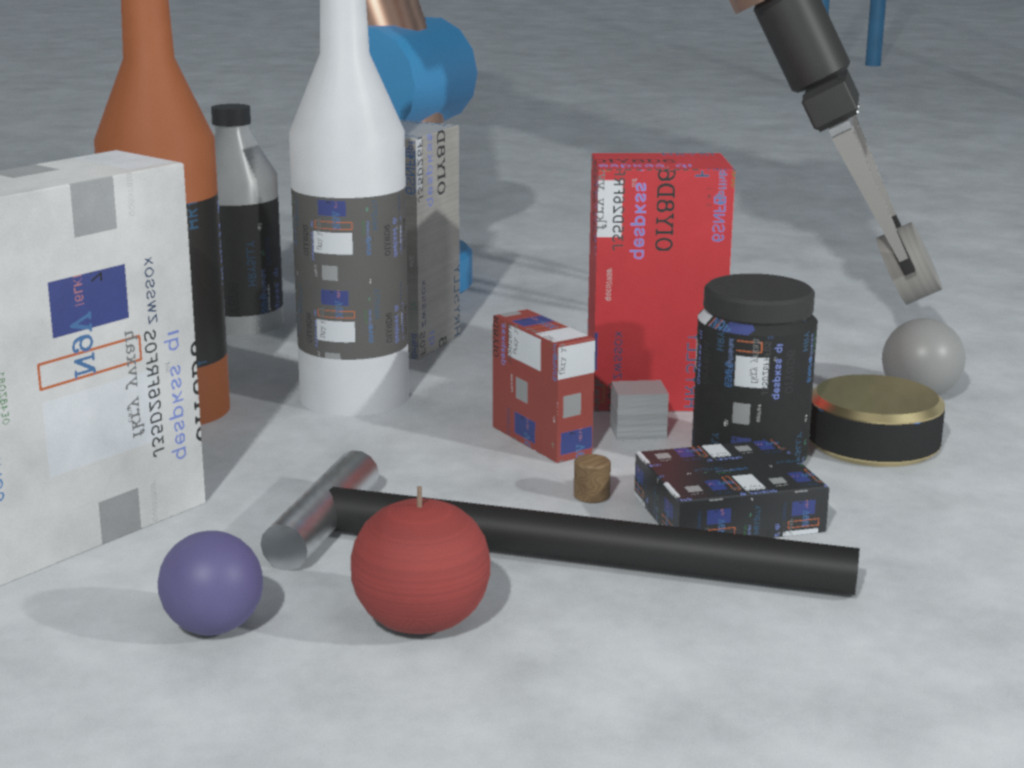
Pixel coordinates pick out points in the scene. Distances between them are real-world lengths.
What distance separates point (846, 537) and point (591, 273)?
0.284 meters

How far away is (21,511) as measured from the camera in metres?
0.797

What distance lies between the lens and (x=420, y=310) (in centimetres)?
114.2

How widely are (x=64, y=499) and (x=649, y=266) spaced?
1.341ft

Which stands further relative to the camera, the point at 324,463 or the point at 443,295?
the point at 443,295

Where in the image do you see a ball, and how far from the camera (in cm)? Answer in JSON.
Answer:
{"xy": [925, 354], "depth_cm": 104.5}

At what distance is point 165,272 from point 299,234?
0.186 metres

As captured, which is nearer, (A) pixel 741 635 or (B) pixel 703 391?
(A) pixel 741 635

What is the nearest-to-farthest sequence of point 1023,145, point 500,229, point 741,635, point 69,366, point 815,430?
point 741,635
point 69,366
point 815,430
point 500,229
point 1023,145

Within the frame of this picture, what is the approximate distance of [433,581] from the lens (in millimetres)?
718

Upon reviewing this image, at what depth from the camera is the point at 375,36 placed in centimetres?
123.1

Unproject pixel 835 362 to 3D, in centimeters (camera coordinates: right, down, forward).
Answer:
(24.3, -1.6, 115.3)

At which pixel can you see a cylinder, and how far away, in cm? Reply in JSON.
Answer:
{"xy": [592, 478], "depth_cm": 89.6}

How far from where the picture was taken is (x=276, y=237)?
1.208 meters

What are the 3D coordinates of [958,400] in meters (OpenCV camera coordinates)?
(0.313, 0.012, 1.075)

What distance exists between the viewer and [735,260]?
1438mm

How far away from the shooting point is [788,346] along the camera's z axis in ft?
2.984

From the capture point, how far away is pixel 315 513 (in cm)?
82.9

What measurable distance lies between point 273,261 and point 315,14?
8.023 ft
